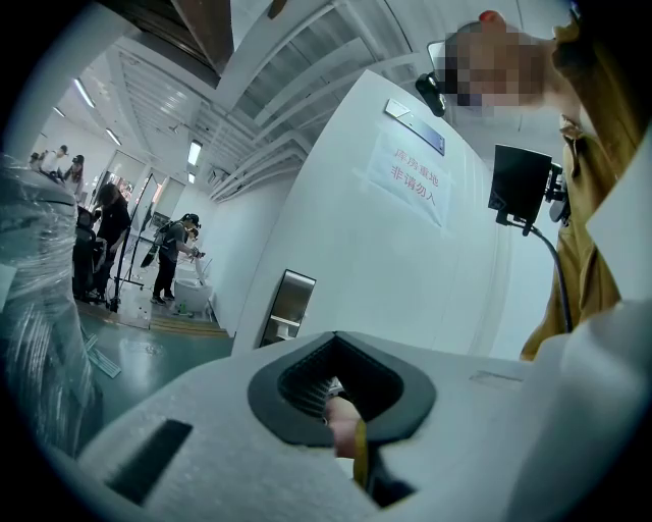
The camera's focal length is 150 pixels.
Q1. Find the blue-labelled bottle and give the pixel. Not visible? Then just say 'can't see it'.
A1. can't see it

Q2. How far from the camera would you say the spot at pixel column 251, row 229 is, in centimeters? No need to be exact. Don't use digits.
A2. Two hundred forty-four centimetres

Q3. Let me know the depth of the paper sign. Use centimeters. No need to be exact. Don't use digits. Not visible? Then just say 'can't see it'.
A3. Thirty-nine centimetres

